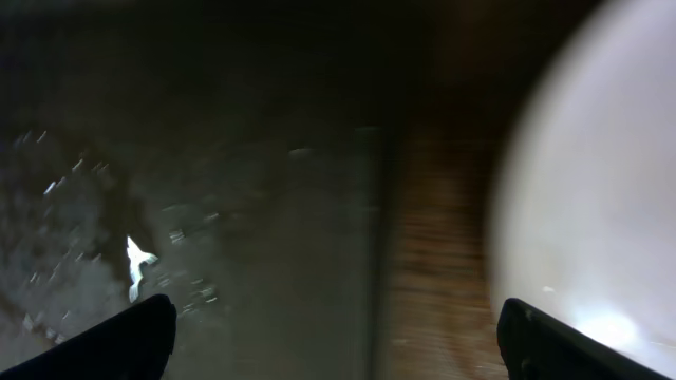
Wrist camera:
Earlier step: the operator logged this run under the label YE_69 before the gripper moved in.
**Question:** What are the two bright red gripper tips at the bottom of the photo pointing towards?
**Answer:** The gripper tips at the bottom aren't bright red; they are black, and they point up into the scene.

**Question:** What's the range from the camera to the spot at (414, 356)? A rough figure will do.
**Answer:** 156 millimetres

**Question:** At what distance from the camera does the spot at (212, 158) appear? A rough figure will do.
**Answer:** 166 millimetres

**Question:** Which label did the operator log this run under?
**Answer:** The operator logged this run under the label YE_69.

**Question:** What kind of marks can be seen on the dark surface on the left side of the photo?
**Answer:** It has shiny, wet-looking spots and streaks that catch the light.

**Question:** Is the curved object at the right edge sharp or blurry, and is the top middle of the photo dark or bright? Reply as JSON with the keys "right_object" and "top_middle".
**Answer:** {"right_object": "blurry", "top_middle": "dark"}

